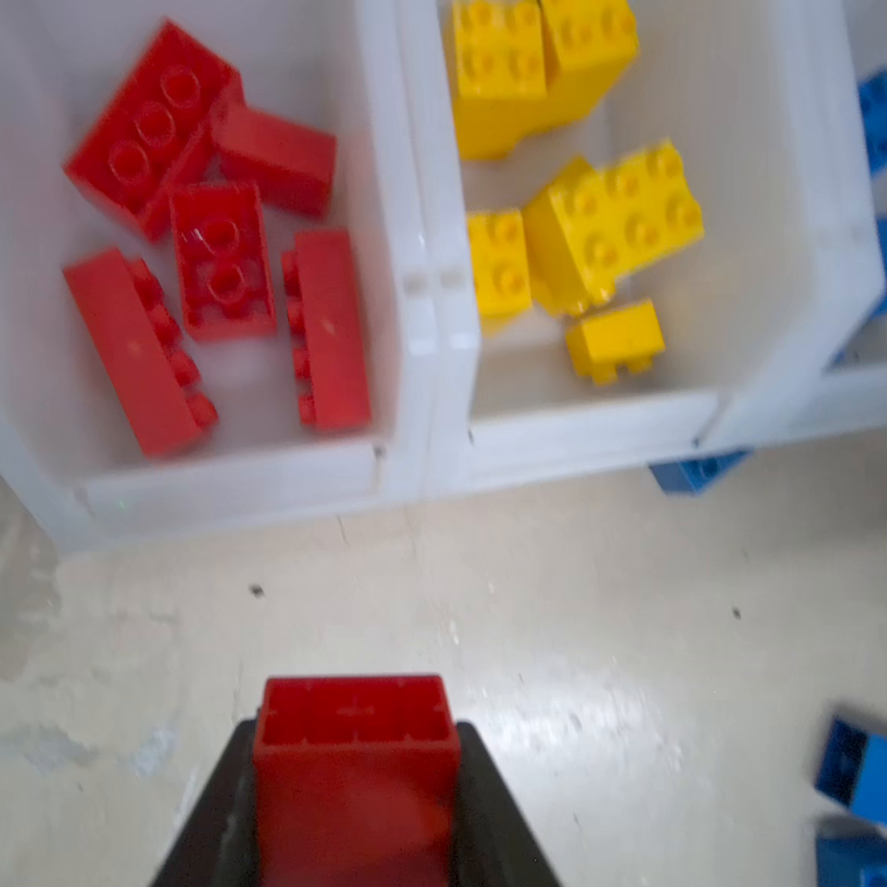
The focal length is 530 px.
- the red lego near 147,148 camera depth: 18.7 cm
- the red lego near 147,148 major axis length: 6.5 cm
